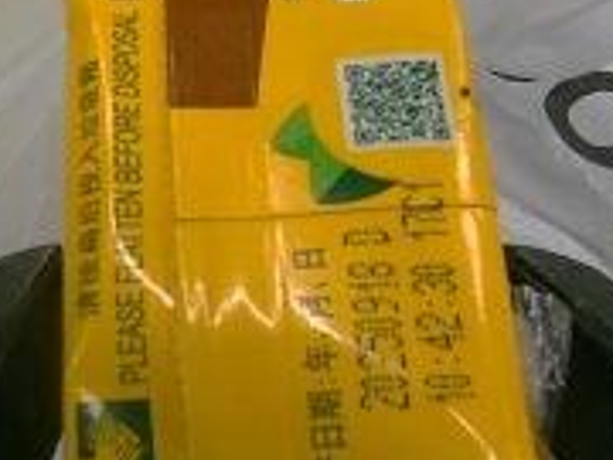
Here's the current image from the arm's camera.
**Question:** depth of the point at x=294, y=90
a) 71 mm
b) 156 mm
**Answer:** a

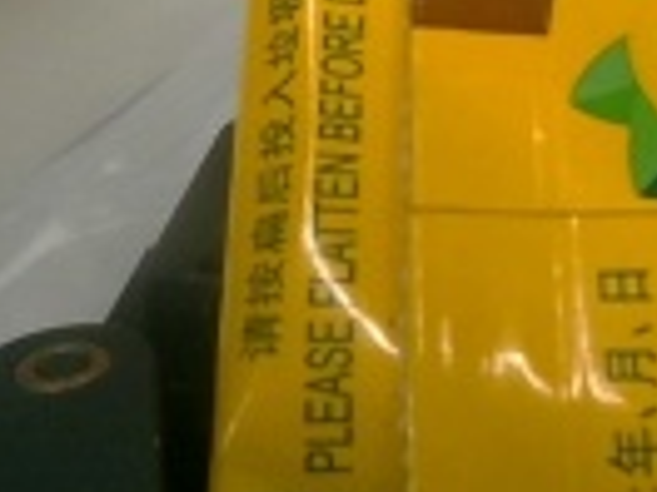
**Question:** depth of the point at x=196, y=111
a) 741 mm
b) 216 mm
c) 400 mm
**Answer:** b

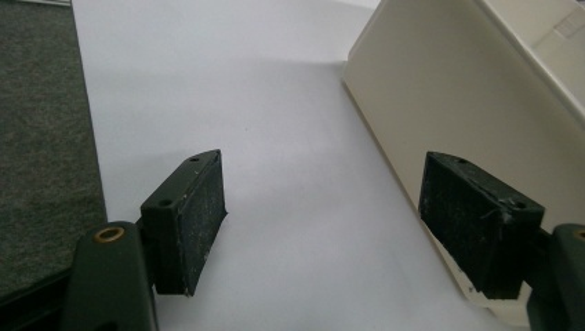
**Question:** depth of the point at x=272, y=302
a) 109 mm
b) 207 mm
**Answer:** a

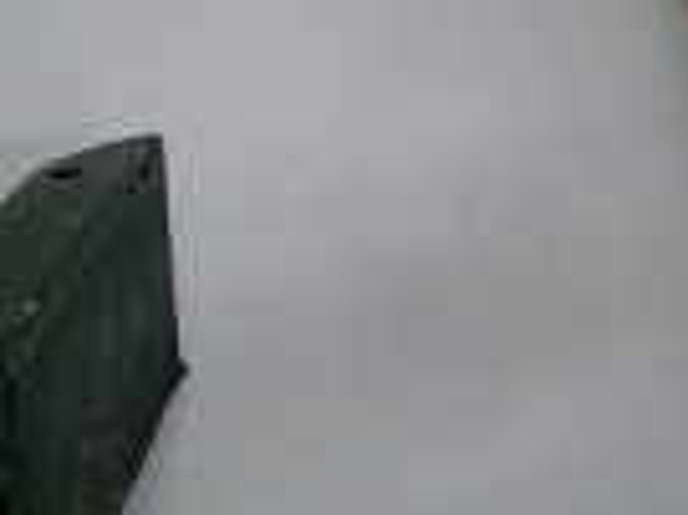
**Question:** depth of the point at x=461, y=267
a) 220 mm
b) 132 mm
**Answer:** b

